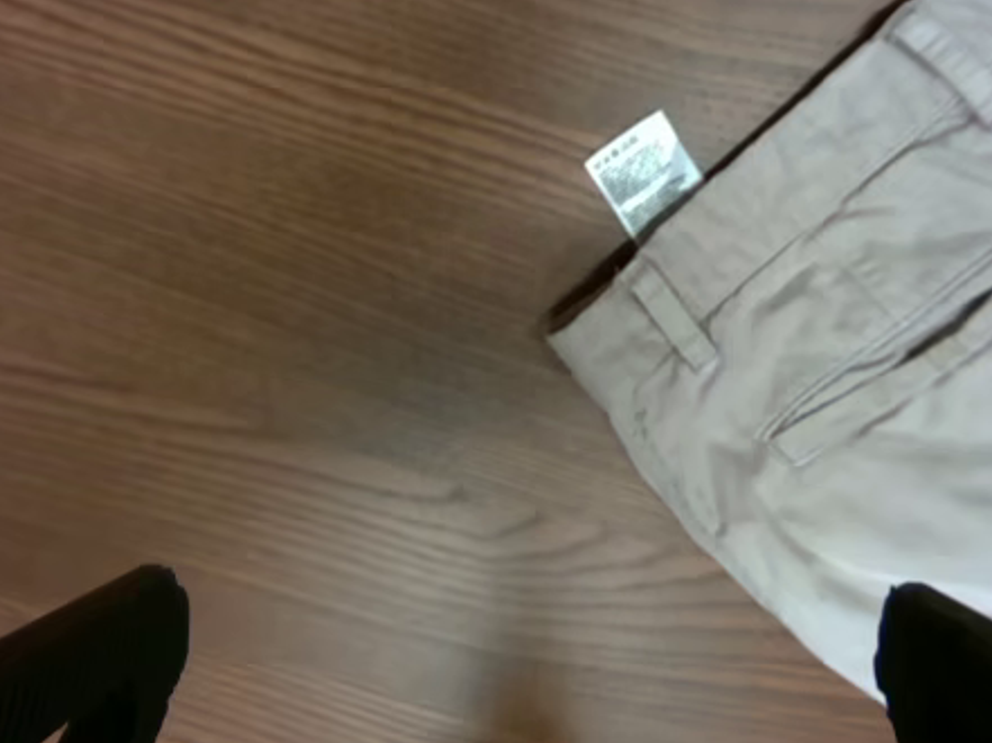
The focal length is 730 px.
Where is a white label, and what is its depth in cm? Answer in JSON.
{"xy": [642, 169], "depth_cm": 29.2}
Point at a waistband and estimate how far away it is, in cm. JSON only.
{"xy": [918, 86], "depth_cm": 27.9}
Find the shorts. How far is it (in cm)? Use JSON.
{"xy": [912, 352], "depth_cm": 30.6}
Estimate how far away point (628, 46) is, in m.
0.281
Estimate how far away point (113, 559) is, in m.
0.346
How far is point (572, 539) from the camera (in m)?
0.334
